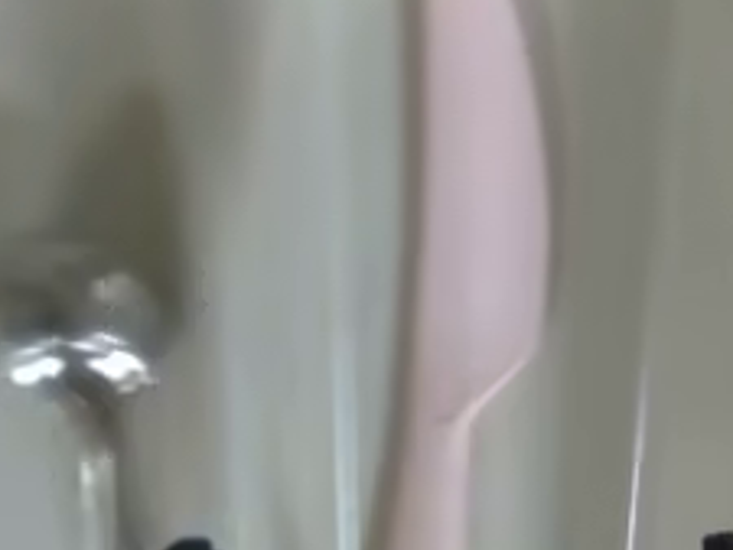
Q1. What distance is the pale knife seen at x=454, y=281 from the camera at?
(A) 302 millimetres
(B) 181 millimetres
A1. B

Q2. What depth does the camera see pixel x=275, y=320 at?
(A) 307 millimetres
(B) 184 millimetres
A2. B

Q3. Depth estimate for pixel x=135, y=200, please.
(A) 177 millimetres
(B) 266 millimetres
A3. A

Q4. For this image, determine the depth of pixel x=412, y=548.
(A) 539 millimetres
(B) 328 millimetres
(C) 200 millimetres
A4. C

Q5. which of pixel x=464, y=17 and pixel x=584, y=506 does the camera see from farther away
(A) pixel x=584, y=506
(B) pixel x=464, y=17
A5. A

Q6. What is the depth value of pixel x=682, y=222?
(A) 340 millimetres
(B) 174 millimetres
A6. B

